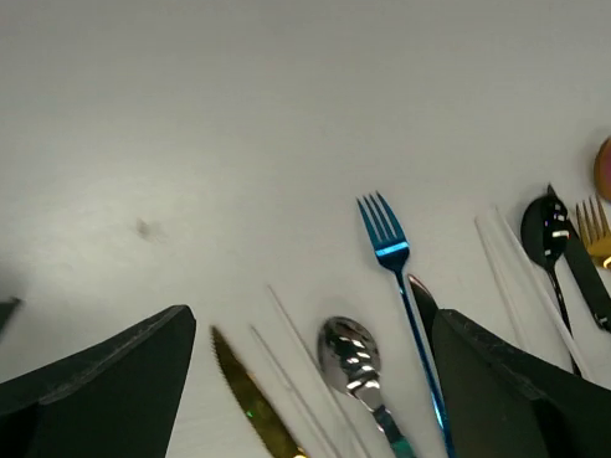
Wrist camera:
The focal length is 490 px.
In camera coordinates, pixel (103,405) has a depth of 9cm.
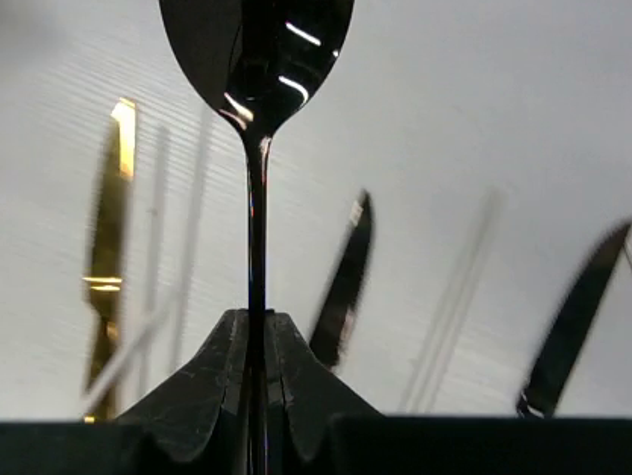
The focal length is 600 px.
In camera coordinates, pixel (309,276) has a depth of 33cm.
